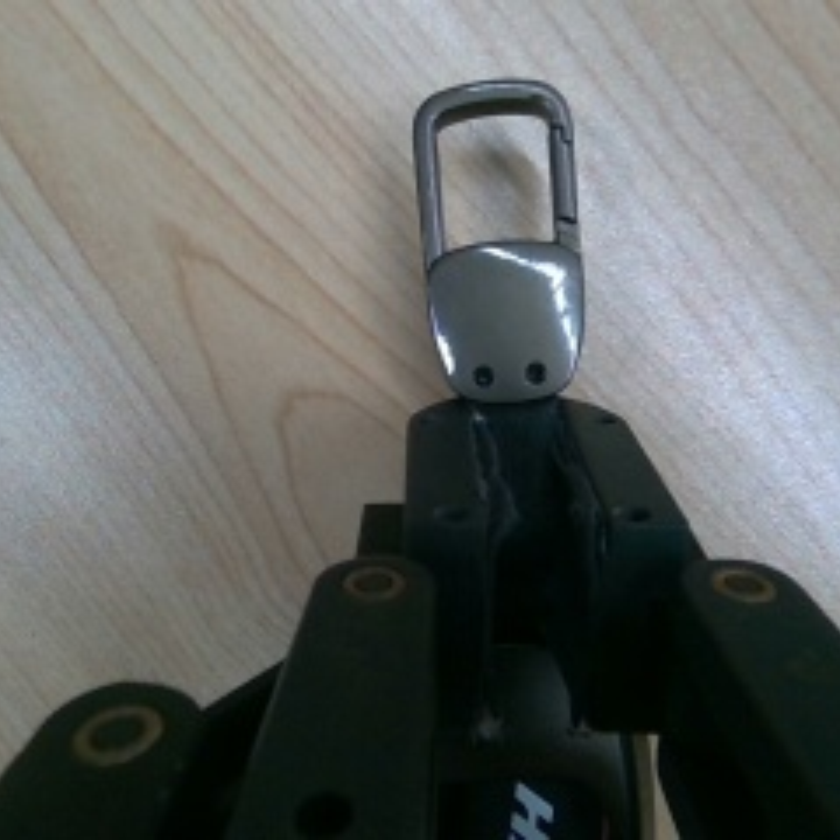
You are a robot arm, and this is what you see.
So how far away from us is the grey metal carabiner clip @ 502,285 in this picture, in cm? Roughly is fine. approximately 8 cm
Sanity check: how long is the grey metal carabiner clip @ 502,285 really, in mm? approximately 35 mm
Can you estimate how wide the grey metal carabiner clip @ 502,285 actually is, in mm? approximately 16 mm
